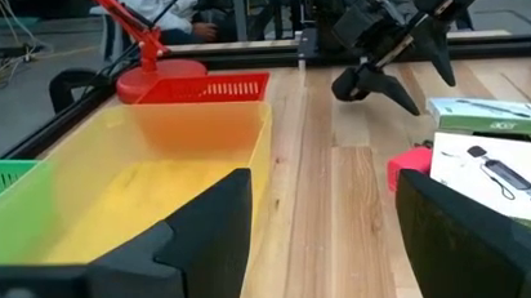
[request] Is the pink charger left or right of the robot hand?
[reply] right
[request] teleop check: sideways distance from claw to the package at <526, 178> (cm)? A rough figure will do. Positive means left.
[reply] -17
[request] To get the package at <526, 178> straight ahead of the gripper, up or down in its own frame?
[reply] down
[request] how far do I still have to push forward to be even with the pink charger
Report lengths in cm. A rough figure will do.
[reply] 25
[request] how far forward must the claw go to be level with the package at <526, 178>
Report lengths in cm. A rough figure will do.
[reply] 19
